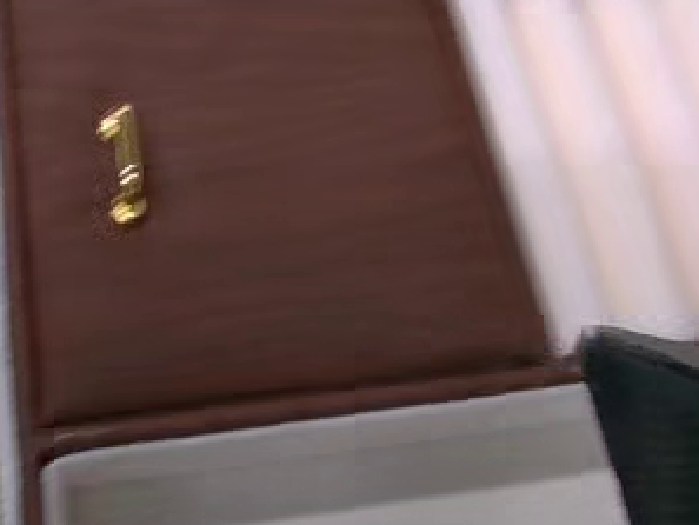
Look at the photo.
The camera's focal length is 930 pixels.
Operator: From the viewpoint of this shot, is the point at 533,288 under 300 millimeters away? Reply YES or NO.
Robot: YES
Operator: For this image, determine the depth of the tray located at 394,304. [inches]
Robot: 5.3 inches or so.
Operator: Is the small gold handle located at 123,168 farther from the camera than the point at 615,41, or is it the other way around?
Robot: The farther one is the point at 615,41.
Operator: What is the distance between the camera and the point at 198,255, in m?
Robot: 0.132 meters or so.
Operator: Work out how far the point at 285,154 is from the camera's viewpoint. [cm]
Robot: That's 14.2 centimeters.
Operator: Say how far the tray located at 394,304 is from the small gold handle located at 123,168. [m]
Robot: 0.045 meters or so.
